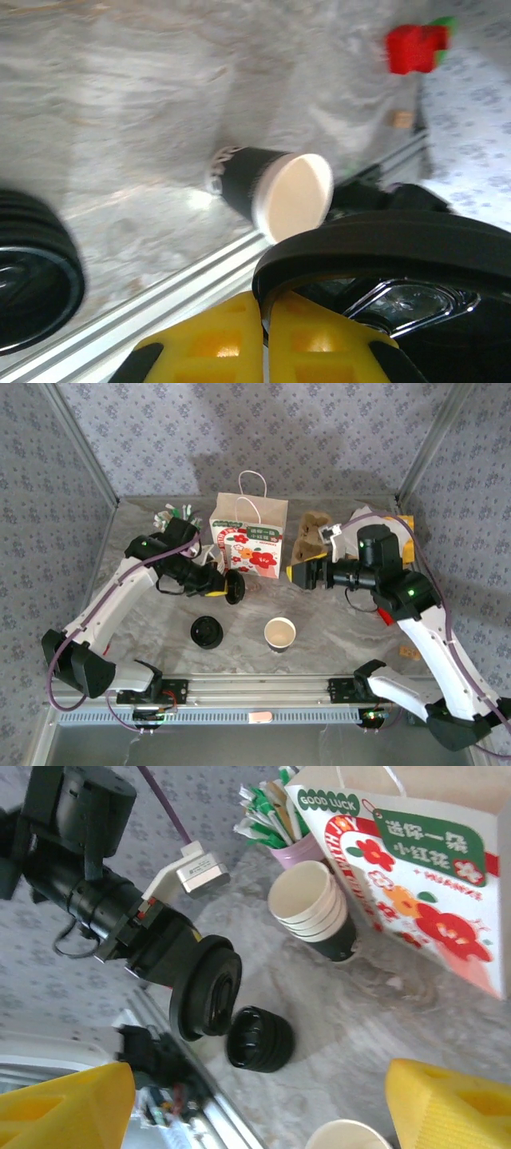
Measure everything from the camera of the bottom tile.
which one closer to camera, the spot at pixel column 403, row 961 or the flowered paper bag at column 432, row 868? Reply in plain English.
In the comparison between the spot at pixel column 403, row 961 and the flowered paper bag at column 432, row 868, the closer to the camera is the flowered paper bag at column 432, row 868.
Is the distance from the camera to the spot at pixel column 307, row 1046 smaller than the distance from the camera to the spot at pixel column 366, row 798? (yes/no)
No
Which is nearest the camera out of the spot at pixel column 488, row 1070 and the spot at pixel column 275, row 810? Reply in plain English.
Looking at the spot at pixel column 488, row 1070 and the spot at pixel column 275, row 810, what sits nearer the lens is the spot at pixel column 488, row 1070.
